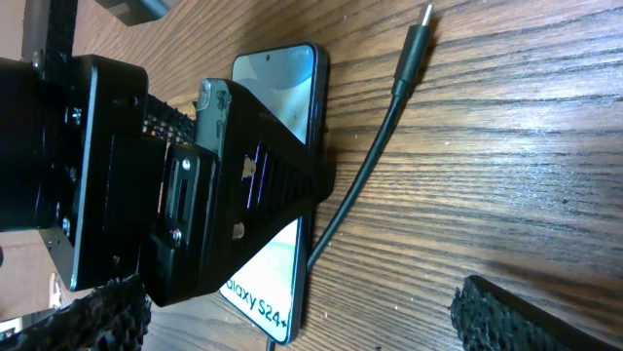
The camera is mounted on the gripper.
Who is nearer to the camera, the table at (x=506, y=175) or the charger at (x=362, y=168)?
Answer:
the table
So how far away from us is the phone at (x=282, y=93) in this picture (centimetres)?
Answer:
16.3 cm
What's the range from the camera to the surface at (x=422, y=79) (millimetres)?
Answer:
123 mm
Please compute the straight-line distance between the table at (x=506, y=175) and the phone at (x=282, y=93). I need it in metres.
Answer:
0.107 m
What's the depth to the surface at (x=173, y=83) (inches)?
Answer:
10.6 in
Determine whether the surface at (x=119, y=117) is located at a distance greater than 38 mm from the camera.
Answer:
yes
